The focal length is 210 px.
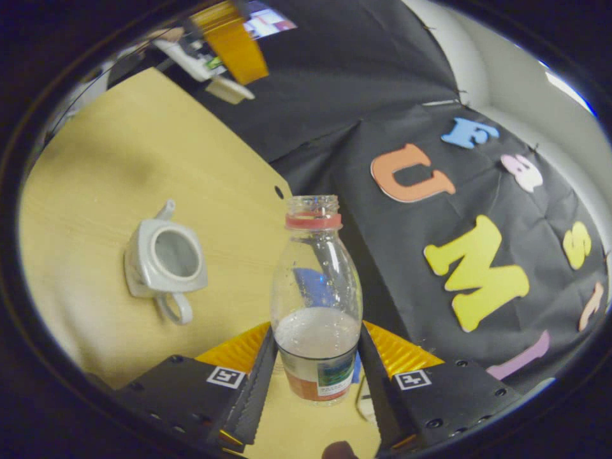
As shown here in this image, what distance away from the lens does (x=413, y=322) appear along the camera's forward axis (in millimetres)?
499

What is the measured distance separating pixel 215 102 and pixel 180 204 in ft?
2.929

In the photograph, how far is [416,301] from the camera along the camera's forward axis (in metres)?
0.528

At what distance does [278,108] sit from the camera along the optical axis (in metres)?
0.935

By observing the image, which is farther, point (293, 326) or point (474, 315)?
point (474, 315)

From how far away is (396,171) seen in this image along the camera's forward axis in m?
0.799

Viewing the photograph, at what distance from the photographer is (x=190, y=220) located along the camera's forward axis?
0.273 meters

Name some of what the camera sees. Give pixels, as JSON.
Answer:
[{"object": "wooden table", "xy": [103, 159]}, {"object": "pale lid", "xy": [227, 90]}, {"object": "white teapot", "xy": [166, 261]}]

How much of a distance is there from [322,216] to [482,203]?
2.750 ft

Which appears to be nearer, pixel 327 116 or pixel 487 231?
pixel 487 231

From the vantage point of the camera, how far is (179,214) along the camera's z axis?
0.839ft

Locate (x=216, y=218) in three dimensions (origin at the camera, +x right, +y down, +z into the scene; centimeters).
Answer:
(-15.8, -2.3, 33.7)

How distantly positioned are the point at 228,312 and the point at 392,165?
879 mm

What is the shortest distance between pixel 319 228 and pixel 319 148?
39.36 inches

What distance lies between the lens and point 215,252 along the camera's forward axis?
0.287 meters

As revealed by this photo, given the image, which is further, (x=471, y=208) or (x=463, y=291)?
(x=471, y=208)

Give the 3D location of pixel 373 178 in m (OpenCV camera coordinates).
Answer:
(0.282, -0.246, 0.813)

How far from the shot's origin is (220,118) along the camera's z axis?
2.786 ft
